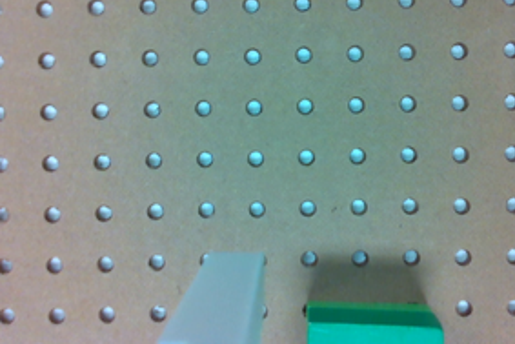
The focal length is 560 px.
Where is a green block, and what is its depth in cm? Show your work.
Position in the image: (368, 323)
Edge pixels: (308, 322), (439, 322)
Size in pixels = 439 - 308 = 131 px
Real size: about 5.9 cm
Distance from the camera = focal length * real size / size in pixels = 560 * 5.9 / 131 = 25.2 cm
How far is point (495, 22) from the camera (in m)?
0.273
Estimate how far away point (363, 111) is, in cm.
27.4
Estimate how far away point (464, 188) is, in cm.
27.4
